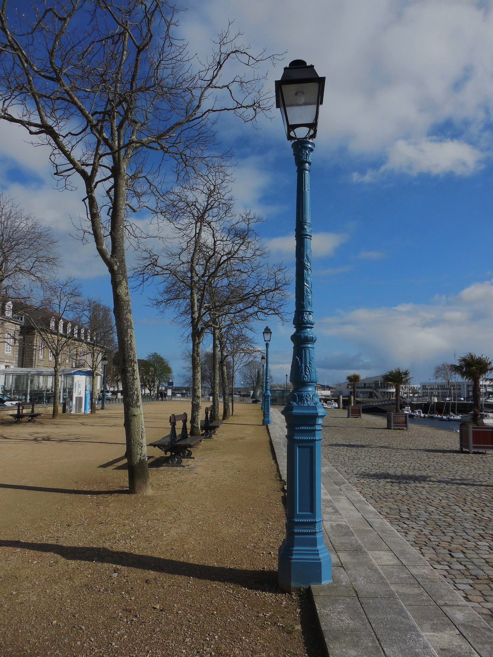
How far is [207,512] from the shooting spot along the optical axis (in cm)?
664

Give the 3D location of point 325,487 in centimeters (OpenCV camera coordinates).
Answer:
(147, 295, 853)

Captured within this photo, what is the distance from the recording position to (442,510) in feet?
23.9

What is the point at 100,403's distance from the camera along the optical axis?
46250 millimetres

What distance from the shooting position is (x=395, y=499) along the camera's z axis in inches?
316

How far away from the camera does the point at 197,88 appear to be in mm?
8219

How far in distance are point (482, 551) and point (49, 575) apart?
4.71m

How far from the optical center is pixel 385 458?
1370 cm

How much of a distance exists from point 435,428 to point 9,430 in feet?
81.0

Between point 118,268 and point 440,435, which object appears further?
point 440,435

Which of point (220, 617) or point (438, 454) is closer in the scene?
point (220, 617)

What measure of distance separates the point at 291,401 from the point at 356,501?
4255 mm

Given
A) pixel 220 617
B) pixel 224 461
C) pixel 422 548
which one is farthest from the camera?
pixel 224 461

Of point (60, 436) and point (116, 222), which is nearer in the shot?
point (116, 222)

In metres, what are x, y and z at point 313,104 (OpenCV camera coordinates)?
(0.62, -2.08, 4.26)

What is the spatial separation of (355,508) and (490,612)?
333cm

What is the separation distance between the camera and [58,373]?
98.0 feet

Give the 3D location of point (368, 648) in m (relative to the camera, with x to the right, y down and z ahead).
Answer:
(0.77, 2.03, 2.92)

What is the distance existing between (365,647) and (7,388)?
123 ft

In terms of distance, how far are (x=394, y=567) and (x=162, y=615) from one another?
2.31 meters

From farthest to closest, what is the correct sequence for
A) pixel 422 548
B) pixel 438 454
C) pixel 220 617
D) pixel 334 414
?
pixel 334 414, pixel 438 454, pixel 422 548, pixel 220 617

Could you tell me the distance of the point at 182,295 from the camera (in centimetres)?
1909

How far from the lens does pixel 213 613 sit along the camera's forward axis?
3617 mm
